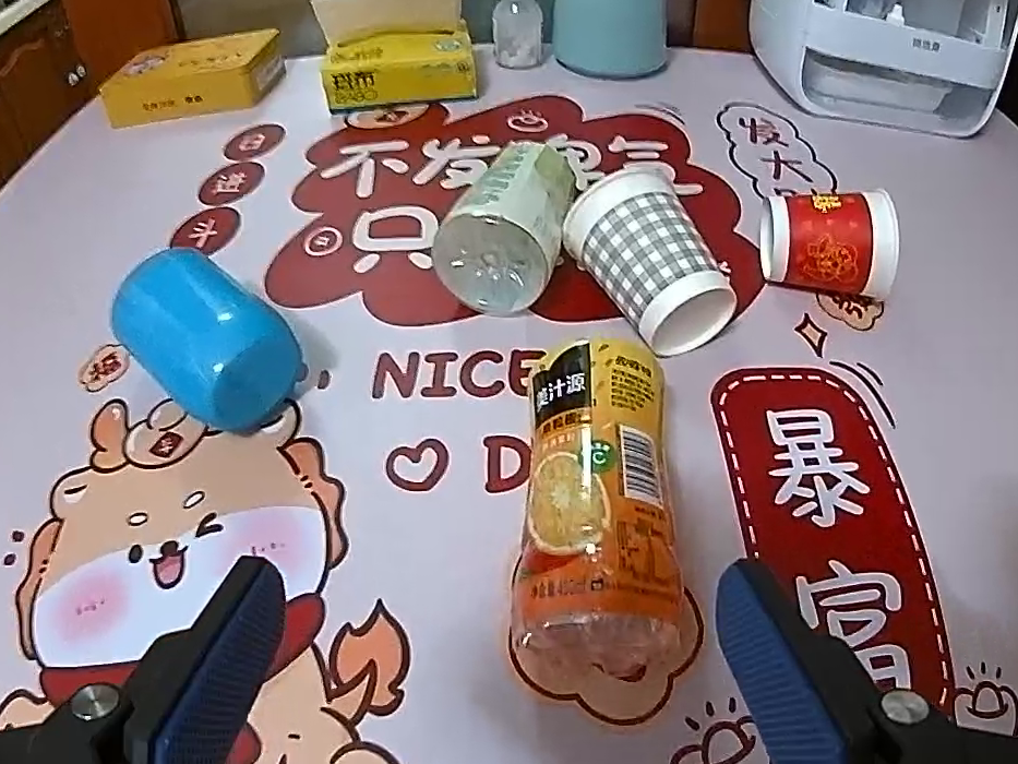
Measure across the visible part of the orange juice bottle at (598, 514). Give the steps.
Physical size ≈ 5.5 cm
Endpoints: (522, 519), (674, 511)
Apparent size = √((674 - 522)² + (519 - 511)²) = 152 px
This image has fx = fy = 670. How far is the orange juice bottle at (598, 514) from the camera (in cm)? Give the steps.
Depth = focal length × physical size / apparent size = 670 × 5.5 / 152 = 24.2 cm
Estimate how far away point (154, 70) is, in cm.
56.6
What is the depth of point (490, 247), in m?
0.346
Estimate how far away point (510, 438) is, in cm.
32.3
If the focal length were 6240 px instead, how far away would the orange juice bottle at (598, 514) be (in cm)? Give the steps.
Depth = focal length × physical size / apparent size = 6240 × 5.5 / 152 = 225.8 cm
